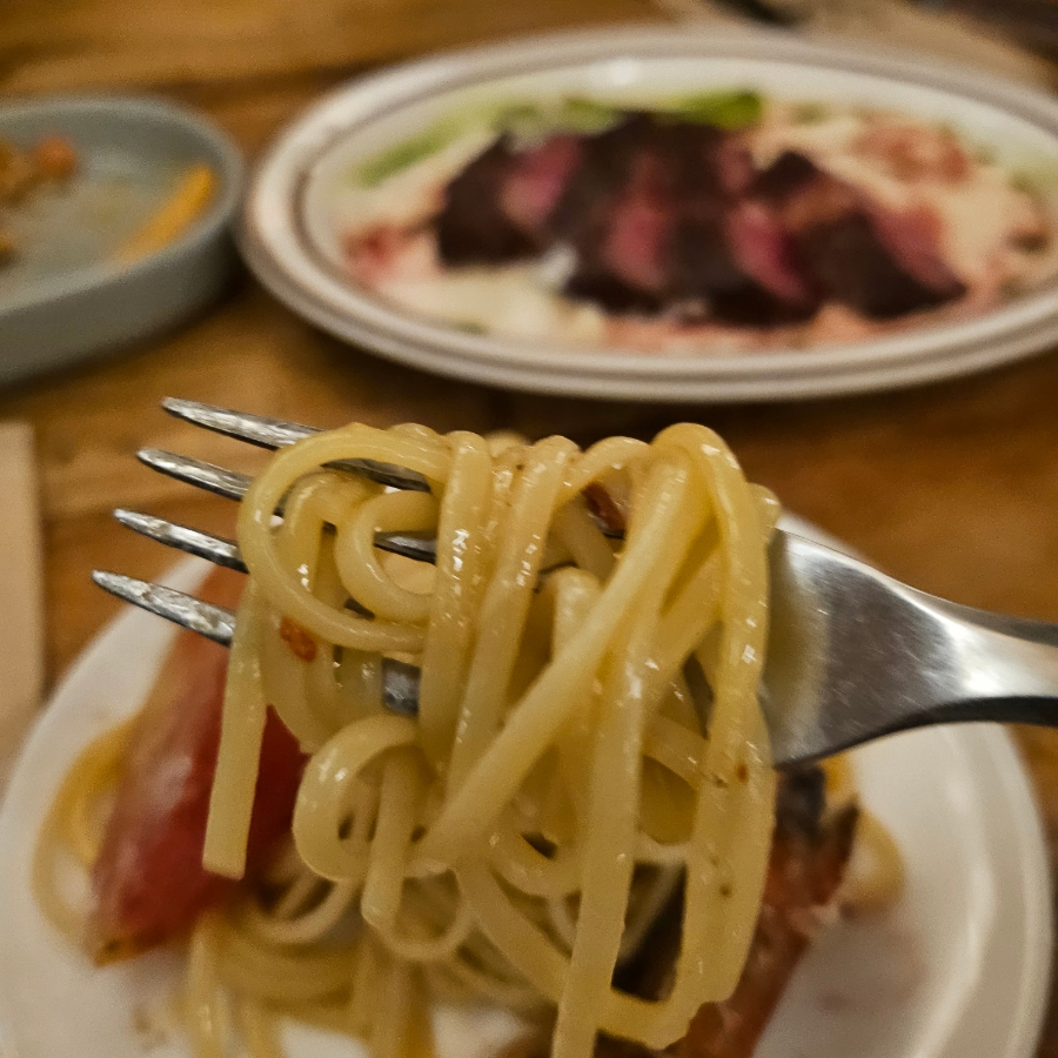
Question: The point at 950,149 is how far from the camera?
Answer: 0.414 m from the camera.

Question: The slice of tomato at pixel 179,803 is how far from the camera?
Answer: 0.226 m from the camera.

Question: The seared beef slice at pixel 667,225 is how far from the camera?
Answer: 0.369 m from the camera.

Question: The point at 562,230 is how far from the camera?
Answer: 0.378 m from the camera.

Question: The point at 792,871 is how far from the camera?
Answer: 0.225 m from the camera.

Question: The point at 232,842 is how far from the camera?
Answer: 0.191 m from the camera.

